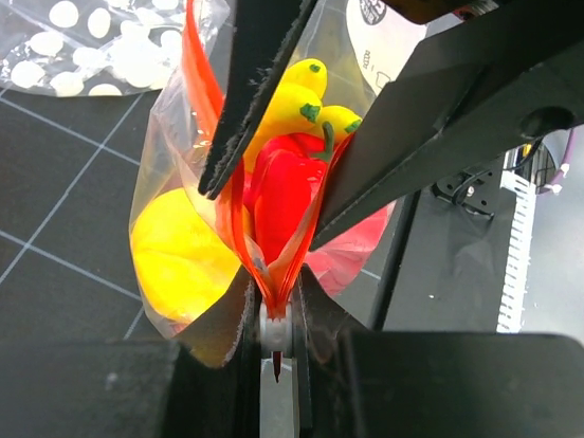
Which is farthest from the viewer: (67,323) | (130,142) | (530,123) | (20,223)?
(130,142)

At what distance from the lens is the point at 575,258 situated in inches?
17.46

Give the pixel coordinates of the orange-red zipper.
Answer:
(237, 217)

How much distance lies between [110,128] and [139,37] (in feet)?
0.34

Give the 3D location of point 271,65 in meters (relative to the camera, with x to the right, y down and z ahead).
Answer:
(-0.004, -0.033, 0.089)

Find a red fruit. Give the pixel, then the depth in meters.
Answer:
(286,190), 0.195 meters

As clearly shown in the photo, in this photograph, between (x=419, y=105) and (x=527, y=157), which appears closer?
(x=419, y=105)

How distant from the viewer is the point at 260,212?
0.637 ft

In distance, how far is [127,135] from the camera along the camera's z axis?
392 mm

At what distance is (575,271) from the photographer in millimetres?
436

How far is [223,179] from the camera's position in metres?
0.12

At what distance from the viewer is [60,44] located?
406 mm

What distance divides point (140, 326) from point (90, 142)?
0.586 ft

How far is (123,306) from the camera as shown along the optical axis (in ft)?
1.08

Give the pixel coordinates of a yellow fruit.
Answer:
(175, 254)

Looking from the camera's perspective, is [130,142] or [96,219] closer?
[96,219]

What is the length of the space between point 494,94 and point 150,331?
31.1cm

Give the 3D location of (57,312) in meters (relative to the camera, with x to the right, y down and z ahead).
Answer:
(-0.182, 0.073, 0.318)

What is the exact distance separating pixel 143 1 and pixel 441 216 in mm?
393

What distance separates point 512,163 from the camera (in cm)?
47.9
